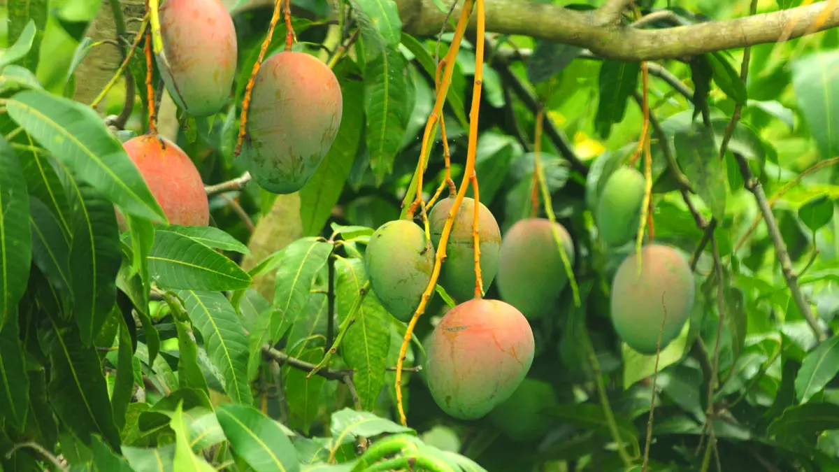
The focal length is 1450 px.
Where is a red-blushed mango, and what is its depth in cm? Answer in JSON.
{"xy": [291, 120], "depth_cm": 110.8}
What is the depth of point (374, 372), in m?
1.296
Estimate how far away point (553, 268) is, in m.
1.560
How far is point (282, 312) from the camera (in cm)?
129.2
